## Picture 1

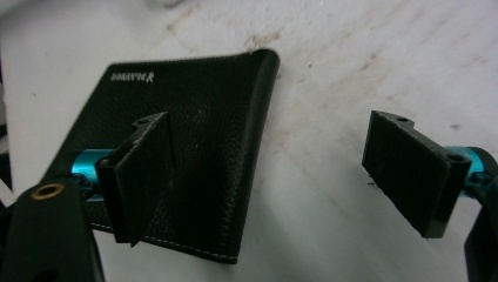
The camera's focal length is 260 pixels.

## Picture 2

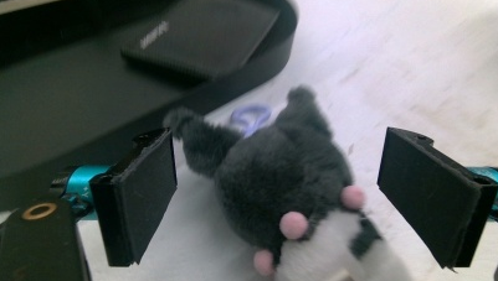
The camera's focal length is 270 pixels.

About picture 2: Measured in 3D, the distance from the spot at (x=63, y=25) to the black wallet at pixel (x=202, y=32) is 12.0 cm.
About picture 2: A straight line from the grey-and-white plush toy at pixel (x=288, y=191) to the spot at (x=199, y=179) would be 7.3 cm long.
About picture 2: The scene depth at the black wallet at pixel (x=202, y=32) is 22.7 cm.
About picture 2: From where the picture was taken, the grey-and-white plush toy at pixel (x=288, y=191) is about 10.8 cm away.
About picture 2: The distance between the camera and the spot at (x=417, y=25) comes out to 28.5 cm.
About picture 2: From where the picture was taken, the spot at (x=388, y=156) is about 10.0 cm away.
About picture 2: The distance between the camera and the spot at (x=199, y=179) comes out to 16.5 cm.
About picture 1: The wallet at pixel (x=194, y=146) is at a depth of 9.8 cm.
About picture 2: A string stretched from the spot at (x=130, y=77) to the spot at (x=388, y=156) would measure 19.1 cm.
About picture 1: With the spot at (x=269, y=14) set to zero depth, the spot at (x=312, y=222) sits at -6.2 cm.
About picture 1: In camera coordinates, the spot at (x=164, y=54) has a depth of 17.4 cm.
